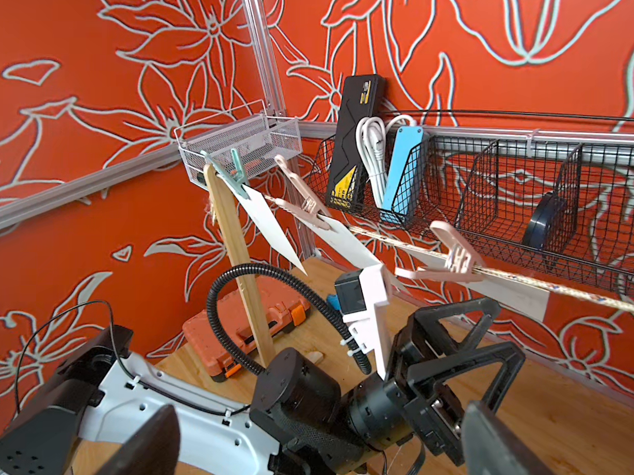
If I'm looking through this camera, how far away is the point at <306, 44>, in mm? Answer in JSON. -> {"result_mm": 776}
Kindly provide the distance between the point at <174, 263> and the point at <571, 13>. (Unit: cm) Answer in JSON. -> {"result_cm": 88.3}
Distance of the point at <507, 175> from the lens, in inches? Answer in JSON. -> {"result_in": 22.3}
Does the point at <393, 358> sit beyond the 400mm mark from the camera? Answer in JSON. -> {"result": false}
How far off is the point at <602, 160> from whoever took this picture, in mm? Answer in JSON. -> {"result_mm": 438}
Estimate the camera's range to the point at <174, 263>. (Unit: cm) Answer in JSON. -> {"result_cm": 88.3}
